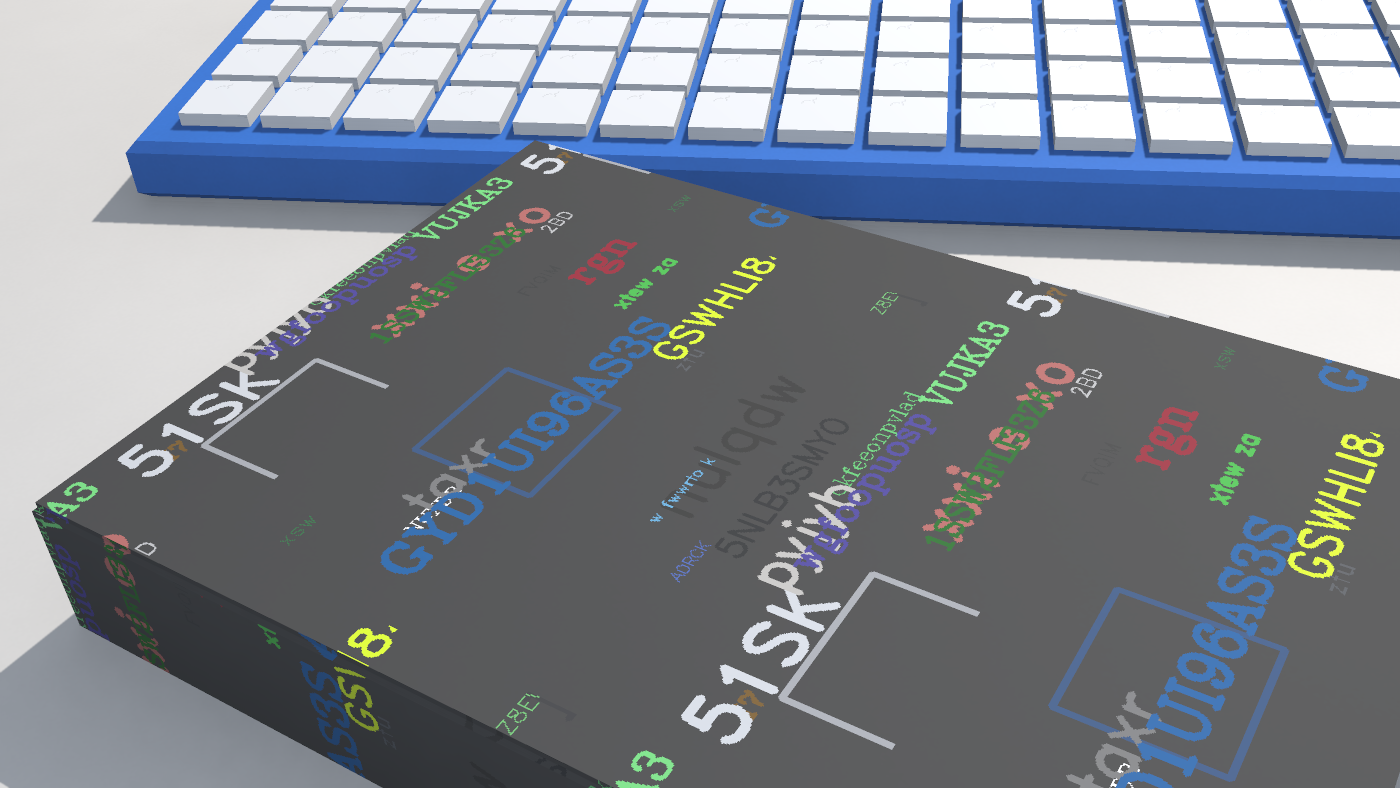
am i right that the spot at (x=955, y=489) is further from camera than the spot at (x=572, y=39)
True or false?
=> false
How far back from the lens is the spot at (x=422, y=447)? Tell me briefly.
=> The scene depth at the spot at (x=422, y=447) is 9.1 inches.
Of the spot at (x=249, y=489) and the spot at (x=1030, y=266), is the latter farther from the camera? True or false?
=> true
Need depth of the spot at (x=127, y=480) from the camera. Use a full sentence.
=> The spot at (x=127, y=480) lies at roughly 9.0 inches from the camera.
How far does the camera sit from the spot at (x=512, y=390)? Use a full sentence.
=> Relative to the camera, the spot at (x=512, y=390) sits at a depth of 9.5 inches.
